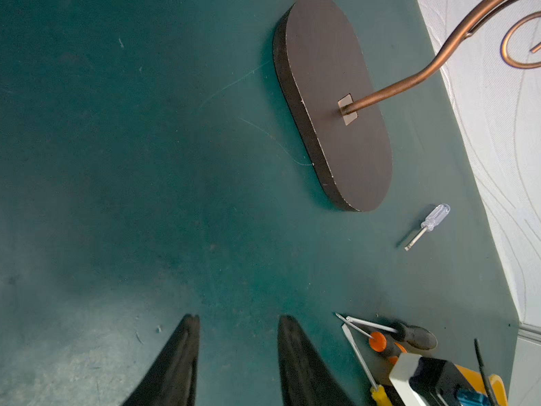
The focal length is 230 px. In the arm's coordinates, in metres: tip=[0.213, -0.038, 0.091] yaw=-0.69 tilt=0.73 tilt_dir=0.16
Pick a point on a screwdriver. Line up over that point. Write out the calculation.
Screwdriver: at (440, 211)
Where the gripper would land: (180, 280)
Error right in the picture ~ 0.415 m
Error up in the picture ~ 0.047 m
Picture right, in the arm's axes = (cos(yaw), sin(yaw)) = (cos(-0.69), sin(-0.69)) = (0.771, -0.637)
Picture up, in the arm's axes = (-sin(yaw), cos(yaw)) = (0.637, 0.771)
Move = error right * picture right + error up * picture up = 0.415 * (0.771, -0.637) + 0.047 * (0.637, 0.771) = (0.350, -0.228) m
Goal = tip + move = (0.213, -0.038) + (0.350, -0.228) = (0.563, -0.266) m
Distance to move = sqrt(0.350**2 + (-0.228)**2) = 0.418 m
Already lined up (within 0.02 m)? 0.418 >= 0.02, so no
